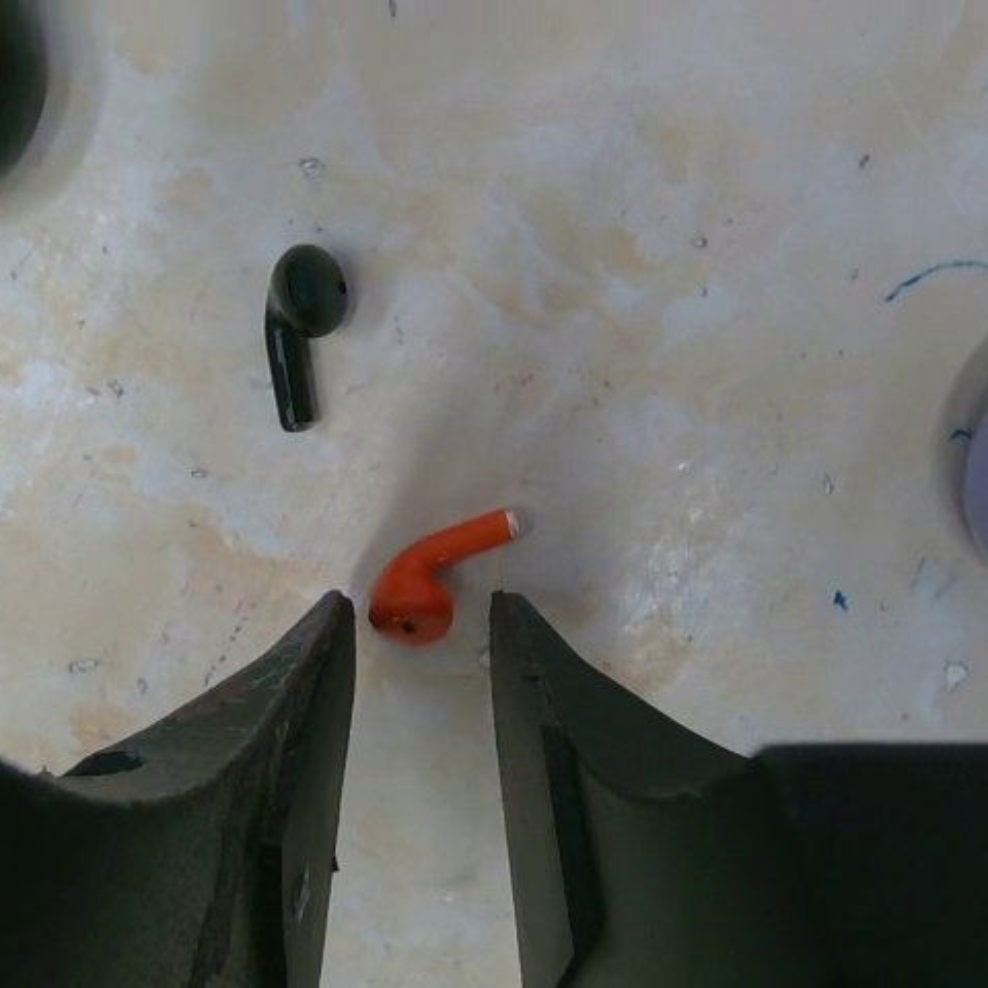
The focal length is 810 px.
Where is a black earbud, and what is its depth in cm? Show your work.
Location: (307, 287)
Endpoints: (288, 431), (315, 248)
Size in the image = √((315 - 288)² + (431 - 248)²) = 185 px
Physical size ≈ 3.3 cm
Distance = focal length × physical size / size in the image = 810 × 3.3 / 185 = 14.4 cm
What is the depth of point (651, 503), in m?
0.147
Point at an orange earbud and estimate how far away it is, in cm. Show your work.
Location: (412, 608)
Endpoints: (389, 636), (474, 519)
Size in the image = √((474 - 389)² + (636 - 519)²) = 145 px
Physical size ≈ 2.7 cm
Distance = focal length × physical size / size in the image = 810 × 2.7 / 145 = 15.1 cm
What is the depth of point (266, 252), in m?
0.144
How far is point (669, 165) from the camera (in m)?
0.135
